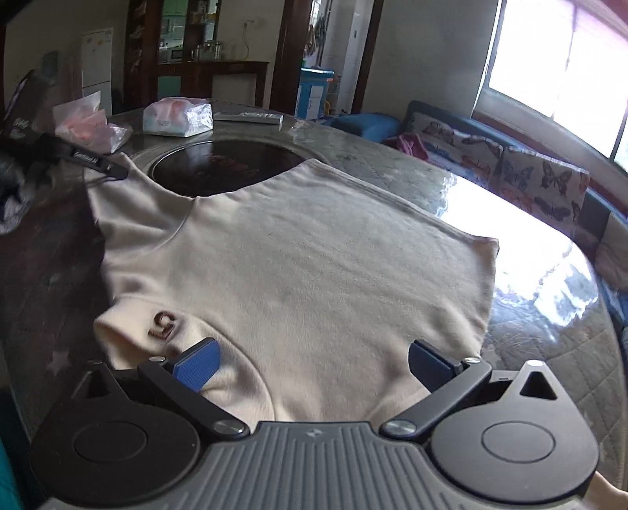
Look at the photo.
How far is the round table located at <529, 274> from me, looking through this camera? A rough figure will do. Tell me briefly.
Answer:
Close to 0.30 metres.
Which is the more distant of the dark round cooktop located at <223, 165> and the surface at <433, 261>? Tell me briefly.
Answer:
The dark round cooktop located at <223, 165>, I'd say.
depth of the surface at <526, 166>
A rough figure will do. Tell me briefly.
Answer:
It's about 1.31 metres away.
Calculate the distance from the round table located at <529, 274> to the dark round cooktop located at <223, 165>. A rough figure will do. Tell me briefly.
Answer:
The distance is about 0.45 metres.
Quick one: depth of the surface at <219, 399>? A rough figure will do. Tell me briefly.
Answer:
Maybe 0.14 metres.
Depth of the surface at <303, 210> from the viewer? A rough figure will do. Tell me briefly.
Answer:
About 0.30 metres from the camera.
What's nearer the camera in this picture, the surface at <148, 240> or the surface at <233, 384>? Tell me briefly.
Answer:
The surface at <233, 384> is nearer.
